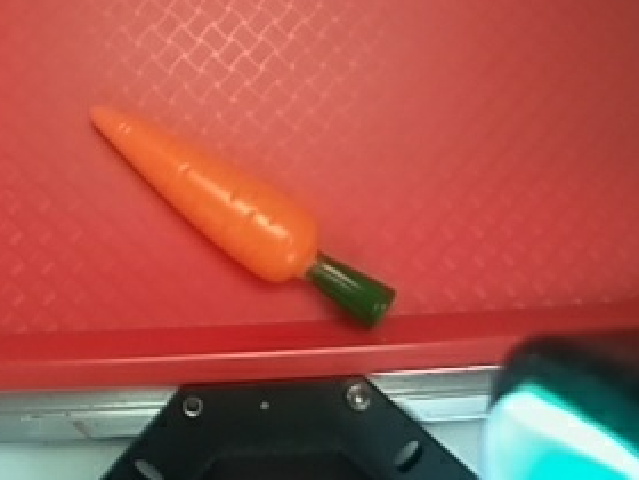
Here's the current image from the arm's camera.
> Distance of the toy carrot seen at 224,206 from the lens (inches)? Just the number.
10.7
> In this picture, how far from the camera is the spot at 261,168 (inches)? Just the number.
11.4
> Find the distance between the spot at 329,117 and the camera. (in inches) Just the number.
11.5
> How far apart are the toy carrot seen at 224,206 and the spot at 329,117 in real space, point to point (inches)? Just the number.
2.2
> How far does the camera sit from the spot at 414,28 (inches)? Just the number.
11.7
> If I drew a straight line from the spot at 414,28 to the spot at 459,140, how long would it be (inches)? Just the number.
1.9
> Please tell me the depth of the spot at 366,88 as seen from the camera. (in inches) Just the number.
11.6
